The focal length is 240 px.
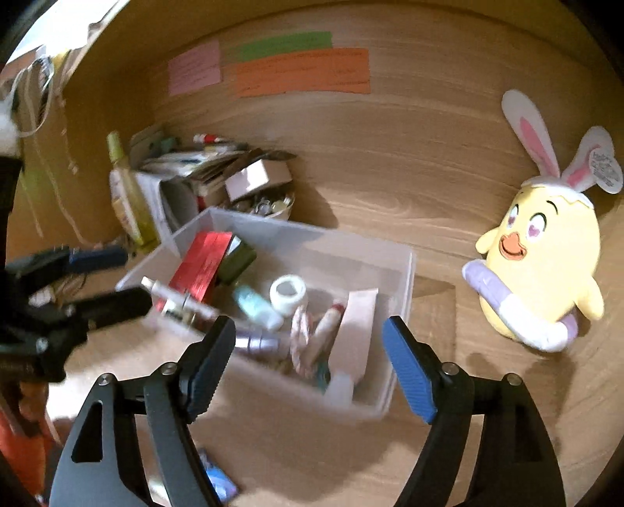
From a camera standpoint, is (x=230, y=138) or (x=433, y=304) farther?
(x=230, y=138)

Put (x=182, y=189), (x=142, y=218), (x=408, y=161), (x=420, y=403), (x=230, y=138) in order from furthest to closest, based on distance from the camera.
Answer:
1. (x=230, y=138)
2. (x=142, y=218)
3. (x=182, y=189)
4. (x=408, y=161)
5. (x=420, y=403)

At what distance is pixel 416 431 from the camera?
14.9 centimetres

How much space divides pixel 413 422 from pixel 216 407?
174 mm

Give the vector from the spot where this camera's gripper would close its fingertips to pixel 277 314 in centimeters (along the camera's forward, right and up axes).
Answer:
(11.3, -3.2, -2.0)

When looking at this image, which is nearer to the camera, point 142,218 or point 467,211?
point 467,211

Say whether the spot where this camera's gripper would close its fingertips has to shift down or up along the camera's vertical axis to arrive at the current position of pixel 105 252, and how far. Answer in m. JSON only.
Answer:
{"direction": "up", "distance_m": 0.042}

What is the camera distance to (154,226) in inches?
13.76

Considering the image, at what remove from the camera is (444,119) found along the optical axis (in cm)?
22.0

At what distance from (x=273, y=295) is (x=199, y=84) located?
0.389m

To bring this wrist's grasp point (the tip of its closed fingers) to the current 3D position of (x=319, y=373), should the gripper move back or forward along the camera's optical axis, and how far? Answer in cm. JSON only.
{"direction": "forward", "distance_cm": 5.5}

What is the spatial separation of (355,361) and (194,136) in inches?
18.29

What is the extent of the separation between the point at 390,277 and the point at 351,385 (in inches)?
4.99

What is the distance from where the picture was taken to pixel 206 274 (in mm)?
245

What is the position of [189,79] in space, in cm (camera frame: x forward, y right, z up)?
(31.3, -21.9, 33.2)

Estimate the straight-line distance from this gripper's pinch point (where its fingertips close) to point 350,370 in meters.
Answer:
0.077

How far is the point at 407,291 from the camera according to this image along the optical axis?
180 millimetres

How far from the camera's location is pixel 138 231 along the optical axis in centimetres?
33.0

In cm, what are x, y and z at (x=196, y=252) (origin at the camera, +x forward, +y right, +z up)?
(26.5, -13.2, 0.8)

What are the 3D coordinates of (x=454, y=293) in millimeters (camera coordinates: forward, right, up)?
(264, 188, -43)

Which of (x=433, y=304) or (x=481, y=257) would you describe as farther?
(x=481, y=257)

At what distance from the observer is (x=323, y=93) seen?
26.5 centimetres

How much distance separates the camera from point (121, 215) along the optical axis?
13.07 inches

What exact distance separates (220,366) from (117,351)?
0.242m

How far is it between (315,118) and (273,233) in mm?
173

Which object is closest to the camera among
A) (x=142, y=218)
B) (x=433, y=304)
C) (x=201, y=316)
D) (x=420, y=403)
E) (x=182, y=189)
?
(x=420, y=403)

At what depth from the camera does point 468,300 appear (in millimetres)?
253
